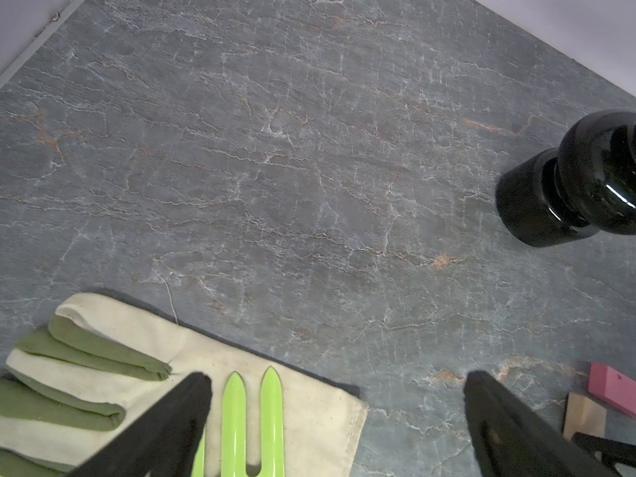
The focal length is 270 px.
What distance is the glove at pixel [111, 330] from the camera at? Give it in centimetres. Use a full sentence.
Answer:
The range from the camera to the glove at pixel [111, 330] is 20.0 centimetres.
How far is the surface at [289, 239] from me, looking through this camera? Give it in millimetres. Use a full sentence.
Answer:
The depth of the surface at [289, 239] is 244 millimetres.
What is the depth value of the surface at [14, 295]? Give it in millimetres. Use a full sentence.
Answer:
The distance from the camera to the surface at [14, 295] is 205 millimetres.
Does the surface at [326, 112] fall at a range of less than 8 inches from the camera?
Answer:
no
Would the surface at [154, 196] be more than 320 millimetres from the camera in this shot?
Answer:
no
